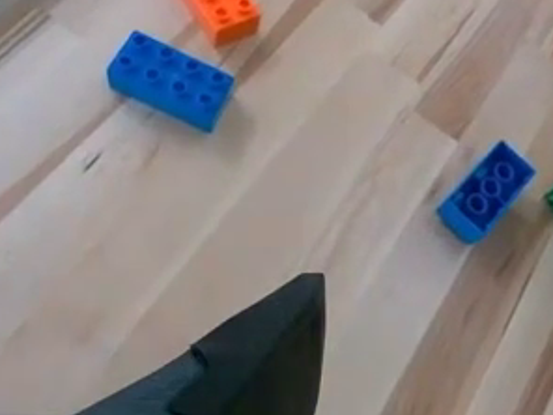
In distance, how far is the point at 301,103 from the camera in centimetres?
39.1

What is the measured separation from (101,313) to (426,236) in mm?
187

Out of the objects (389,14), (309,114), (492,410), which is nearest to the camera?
(492,410)

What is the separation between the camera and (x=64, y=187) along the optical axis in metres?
0.35

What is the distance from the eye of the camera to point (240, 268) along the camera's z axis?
350 mm

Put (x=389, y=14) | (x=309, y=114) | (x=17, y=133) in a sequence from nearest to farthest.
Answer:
(x=17, y=133)
(x=309, y=114)
(x=389, y=14)

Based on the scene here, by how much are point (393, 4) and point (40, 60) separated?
231 mm

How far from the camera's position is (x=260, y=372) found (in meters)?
0.07

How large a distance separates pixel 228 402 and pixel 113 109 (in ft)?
1.08

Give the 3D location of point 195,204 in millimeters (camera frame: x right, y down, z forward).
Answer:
(-44, -2, 359)

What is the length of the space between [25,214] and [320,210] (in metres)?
0.16

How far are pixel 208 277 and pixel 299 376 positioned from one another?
0.26 meters

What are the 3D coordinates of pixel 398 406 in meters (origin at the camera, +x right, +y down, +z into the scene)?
(0.068, 0.111, 0.332)

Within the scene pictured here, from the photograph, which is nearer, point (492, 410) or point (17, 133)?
point (492, 410)

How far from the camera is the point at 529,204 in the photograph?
38.6cm

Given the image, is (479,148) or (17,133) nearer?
(17,133)

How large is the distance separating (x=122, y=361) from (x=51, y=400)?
1.37 inches

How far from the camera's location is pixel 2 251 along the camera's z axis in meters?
0.34

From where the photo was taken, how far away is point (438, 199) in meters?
0.38

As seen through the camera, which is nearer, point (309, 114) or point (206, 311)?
point (206, 311)

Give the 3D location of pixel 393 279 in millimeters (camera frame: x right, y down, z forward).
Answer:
(70, 43, 357)

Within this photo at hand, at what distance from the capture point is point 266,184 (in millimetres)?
369

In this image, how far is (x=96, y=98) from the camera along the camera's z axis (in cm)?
37.6
